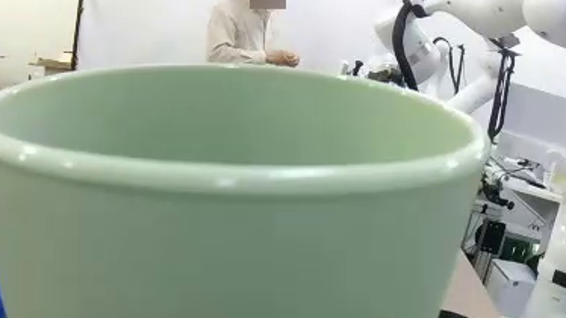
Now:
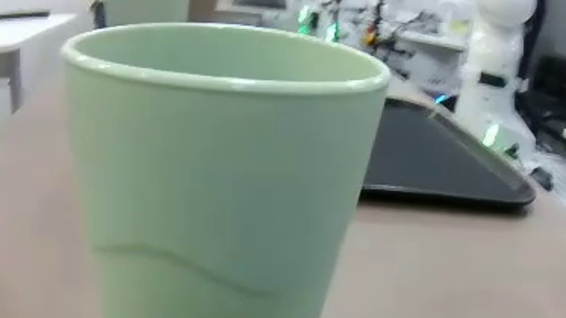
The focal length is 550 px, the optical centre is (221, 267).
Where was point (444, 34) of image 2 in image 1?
[546, 186]
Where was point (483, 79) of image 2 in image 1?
[556, 278]
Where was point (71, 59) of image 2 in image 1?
moved
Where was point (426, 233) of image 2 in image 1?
out of view
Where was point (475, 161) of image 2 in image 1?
out of view
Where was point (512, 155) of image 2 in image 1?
out of view
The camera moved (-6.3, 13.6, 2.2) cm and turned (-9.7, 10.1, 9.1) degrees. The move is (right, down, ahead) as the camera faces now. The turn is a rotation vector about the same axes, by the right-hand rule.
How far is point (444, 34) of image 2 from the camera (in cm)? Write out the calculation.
Match in image 1: (546, 186)
Lens distortion: too large to triangulate
Depth by eye ≈ 225.9 cm
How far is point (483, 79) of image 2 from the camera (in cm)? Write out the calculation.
Match in image 1: (556, 278)
Lens distortion: too large to triangulate
Depth by eye ≈ 90.8 cm
